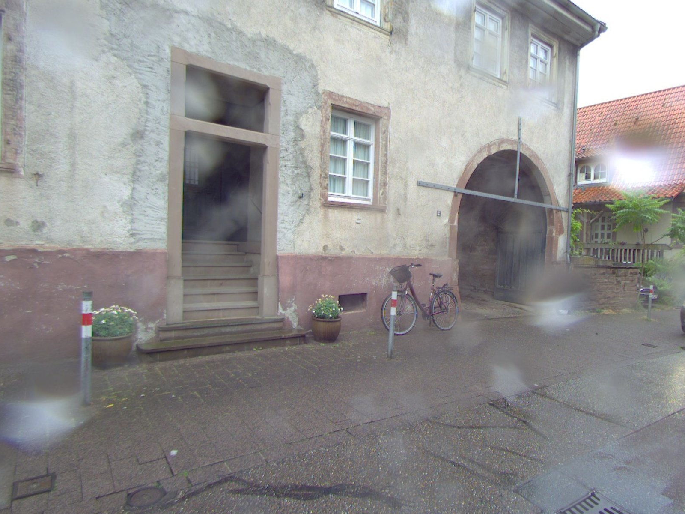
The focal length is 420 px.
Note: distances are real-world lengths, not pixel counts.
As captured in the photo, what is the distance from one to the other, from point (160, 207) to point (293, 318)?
2.36 m

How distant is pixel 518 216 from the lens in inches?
444

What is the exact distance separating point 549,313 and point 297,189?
23.8 feet

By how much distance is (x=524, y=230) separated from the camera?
1107cm

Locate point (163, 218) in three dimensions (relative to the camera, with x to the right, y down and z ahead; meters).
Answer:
(-2.24, -0.47, 5.48)

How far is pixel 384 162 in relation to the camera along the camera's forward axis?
740 cm

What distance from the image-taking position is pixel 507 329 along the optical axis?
25.0ft

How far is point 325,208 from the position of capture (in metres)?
6.72

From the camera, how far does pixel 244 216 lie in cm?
785

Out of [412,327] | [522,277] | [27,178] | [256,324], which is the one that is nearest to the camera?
[27,178]

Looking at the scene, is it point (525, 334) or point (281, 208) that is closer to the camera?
point (281, 208)

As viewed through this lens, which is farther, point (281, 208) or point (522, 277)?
point (522, 277)

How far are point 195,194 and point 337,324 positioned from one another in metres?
3.26

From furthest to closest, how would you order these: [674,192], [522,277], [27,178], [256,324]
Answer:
[674,192] → [522,277] → [256,324] → [27,178]

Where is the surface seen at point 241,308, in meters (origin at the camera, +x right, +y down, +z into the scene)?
(-1.46, 0.72, 6.25)

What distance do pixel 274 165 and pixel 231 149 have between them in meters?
1.92

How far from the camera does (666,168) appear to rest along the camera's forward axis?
17.7 meters

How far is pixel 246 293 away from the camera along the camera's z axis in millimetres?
6570

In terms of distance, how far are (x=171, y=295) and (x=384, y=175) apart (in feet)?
12.9

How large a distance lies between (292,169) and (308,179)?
0.29 meters

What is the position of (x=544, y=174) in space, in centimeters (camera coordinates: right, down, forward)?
(503, -195, 1016)

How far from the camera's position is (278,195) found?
632cm
